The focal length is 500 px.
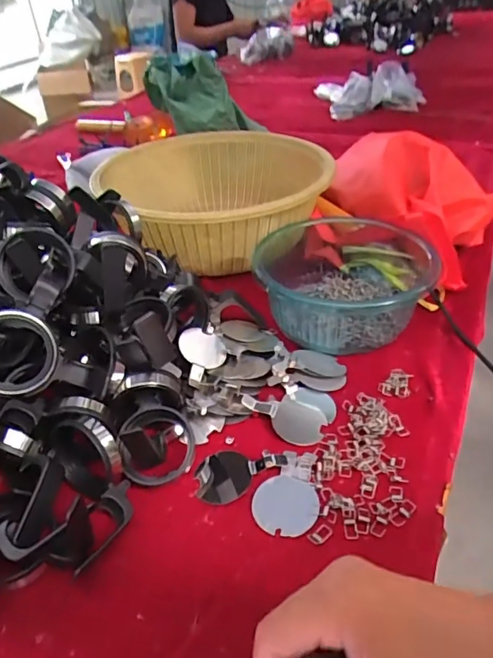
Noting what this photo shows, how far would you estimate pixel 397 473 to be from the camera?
0.447 meters

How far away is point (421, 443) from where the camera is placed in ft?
1.561

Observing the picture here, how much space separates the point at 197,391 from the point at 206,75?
62.7cm

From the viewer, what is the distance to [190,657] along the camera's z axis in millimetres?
333

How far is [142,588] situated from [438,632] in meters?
0.228

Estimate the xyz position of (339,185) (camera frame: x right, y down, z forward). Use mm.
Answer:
(149, -231, 815)

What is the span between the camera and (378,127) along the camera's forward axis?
1.383 m

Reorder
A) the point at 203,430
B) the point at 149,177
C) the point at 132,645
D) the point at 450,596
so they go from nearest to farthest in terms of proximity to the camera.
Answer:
the point at 450,596
the point at 132,645
the point at 203,430
the point at 149,177

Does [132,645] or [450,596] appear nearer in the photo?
[450,596]

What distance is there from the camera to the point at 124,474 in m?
0.436

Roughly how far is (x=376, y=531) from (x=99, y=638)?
225 millimetres

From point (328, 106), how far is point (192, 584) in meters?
1.473

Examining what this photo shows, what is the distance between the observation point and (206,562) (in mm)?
386

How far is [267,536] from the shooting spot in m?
0.404

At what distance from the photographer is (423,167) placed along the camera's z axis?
29.76 inches

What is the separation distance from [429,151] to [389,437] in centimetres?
46.6

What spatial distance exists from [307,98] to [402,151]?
1.045 m

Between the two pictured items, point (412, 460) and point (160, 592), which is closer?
point (160, 592)

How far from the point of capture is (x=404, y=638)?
0.725ft

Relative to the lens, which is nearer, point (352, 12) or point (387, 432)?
point (387, 432)

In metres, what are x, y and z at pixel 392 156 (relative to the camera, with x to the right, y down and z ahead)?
(0.211, -0.250, 0.736)

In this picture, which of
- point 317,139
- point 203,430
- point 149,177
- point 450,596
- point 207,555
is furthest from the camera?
point 317,139

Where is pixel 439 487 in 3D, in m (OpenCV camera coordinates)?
(0.169, 0.138, 0.436)
